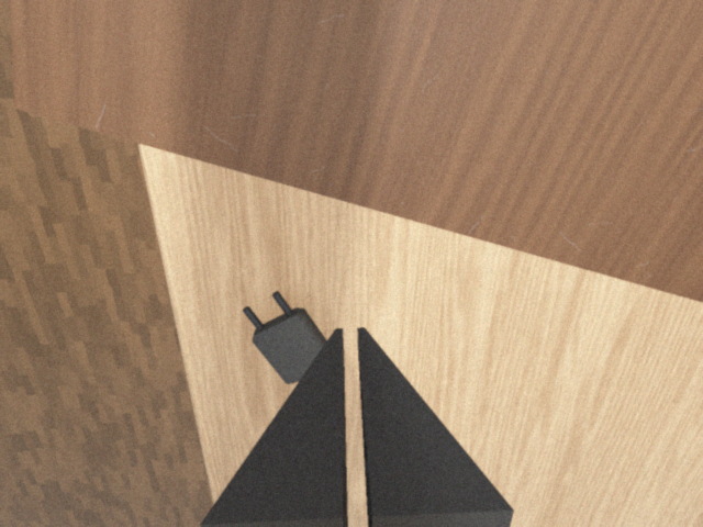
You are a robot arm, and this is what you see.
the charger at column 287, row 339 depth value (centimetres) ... 22
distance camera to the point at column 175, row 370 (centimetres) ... 136
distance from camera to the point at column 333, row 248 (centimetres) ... 21
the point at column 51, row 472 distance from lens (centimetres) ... 155
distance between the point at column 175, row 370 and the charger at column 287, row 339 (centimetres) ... 131
